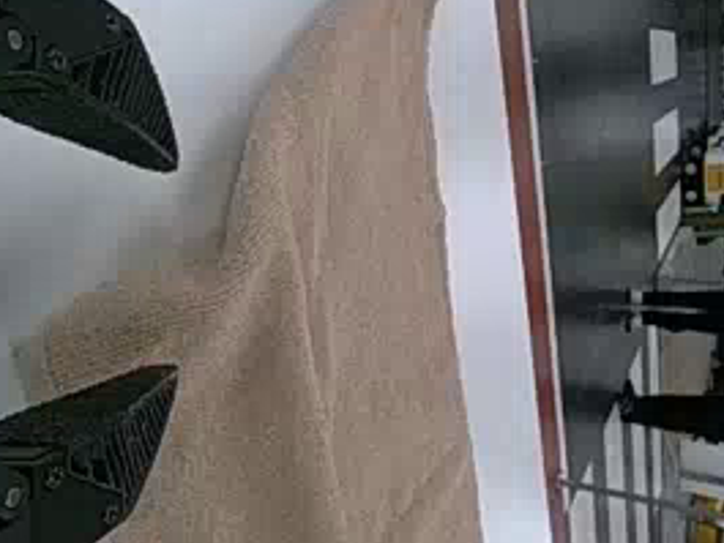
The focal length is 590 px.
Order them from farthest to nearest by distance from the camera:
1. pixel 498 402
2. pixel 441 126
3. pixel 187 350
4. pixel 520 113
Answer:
pixel 520 113
pixel 498 402
pixel 441 126
pixel 187 350

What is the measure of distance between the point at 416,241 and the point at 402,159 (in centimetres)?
5.6

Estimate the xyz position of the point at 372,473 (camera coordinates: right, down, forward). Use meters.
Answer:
(0.007, 0.123, 0.361)

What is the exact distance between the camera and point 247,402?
273 millimetres

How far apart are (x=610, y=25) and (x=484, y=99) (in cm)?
455.0

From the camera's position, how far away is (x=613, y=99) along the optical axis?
4495 millimetres

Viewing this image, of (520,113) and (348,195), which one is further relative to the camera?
(520,113)

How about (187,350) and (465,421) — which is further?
(465,421)

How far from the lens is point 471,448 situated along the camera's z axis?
47.4cm

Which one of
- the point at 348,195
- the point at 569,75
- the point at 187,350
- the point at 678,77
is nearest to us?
the point at 187,350

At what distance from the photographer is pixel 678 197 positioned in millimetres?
7509

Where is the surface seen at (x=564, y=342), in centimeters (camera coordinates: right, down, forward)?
(121.3, 42.6, 348.9)

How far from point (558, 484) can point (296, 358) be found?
135.32 inches

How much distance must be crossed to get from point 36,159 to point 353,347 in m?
0.188

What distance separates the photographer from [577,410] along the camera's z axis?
372.4 cm

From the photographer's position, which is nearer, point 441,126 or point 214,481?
point 214,481

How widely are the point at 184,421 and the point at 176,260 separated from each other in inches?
2.79

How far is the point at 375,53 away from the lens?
0.349 metres

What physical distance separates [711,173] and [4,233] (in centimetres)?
882.5

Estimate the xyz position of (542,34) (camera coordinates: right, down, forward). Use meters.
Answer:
(0.953, -1.254, 3.057)

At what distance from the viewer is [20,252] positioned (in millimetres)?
224

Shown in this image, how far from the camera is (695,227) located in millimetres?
7692

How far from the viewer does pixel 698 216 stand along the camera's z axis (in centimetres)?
768.4
